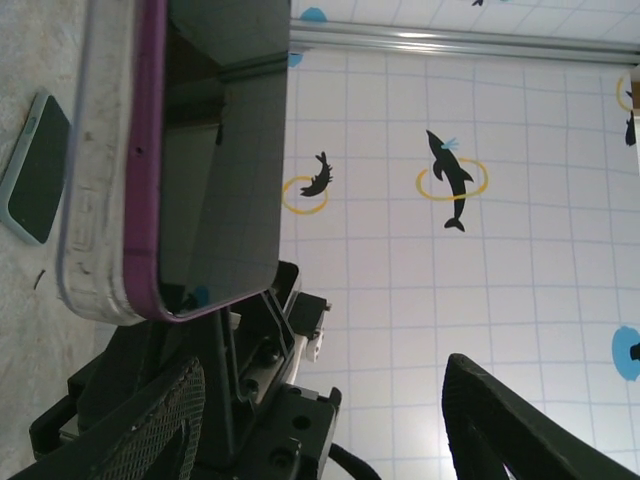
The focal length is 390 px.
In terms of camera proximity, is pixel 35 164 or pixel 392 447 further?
pixel 392 447

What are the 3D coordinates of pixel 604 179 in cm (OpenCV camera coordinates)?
(54.3, -11.9, 73.6)

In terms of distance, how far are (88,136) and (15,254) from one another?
0.37 meters

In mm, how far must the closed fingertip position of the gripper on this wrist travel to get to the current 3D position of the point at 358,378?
578

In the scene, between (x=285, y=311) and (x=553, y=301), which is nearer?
(x=285, y=311)

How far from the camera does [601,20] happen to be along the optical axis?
68.3 centimetres

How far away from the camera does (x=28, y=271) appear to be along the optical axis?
1.256 feet

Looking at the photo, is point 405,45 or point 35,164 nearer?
point 35,164

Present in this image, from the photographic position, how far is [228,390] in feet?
0.38

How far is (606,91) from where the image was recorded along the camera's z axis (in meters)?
0.76

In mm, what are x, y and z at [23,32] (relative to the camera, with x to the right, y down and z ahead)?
(-282, -200, 371)

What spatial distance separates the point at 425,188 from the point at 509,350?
31.6cm

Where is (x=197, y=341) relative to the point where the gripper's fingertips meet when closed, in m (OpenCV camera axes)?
(-0.036, -0.004, 0.018)

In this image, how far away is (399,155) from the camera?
2.283ft

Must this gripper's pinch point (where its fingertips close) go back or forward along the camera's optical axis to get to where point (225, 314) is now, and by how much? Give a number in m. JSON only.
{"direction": "forward", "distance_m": 0.023}

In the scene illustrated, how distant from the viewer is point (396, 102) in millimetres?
708

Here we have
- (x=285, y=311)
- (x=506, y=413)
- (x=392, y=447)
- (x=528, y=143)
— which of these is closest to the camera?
(x=506, y=413)

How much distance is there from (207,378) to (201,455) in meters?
0.02

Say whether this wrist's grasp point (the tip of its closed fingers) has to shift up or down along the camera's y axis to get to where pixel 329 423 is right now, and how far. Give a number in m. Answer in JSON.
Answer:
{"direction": "down", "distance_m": 0.038}

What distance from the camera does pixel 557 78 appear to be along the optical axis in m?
0.75

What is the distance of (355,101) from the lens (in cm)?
69.9

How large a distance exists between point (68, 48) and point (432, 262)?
598mm

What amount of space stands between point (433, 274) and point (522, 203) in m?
0.22

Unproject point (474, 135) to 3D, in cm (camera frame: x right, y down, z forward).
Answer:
(28.6, -19.6, 71.7)

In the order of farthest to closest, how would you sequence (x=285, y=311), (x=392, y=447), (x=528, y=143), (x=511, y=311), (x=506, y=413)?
(x=528, y=143) → (x=511, y=311) → (x=392, y=447) → (x=285, y=311) → (x=506, y=413)

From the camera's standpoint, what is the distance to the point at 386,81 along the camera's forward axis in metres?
0.71

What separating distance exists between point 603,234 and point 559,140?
0.635ft
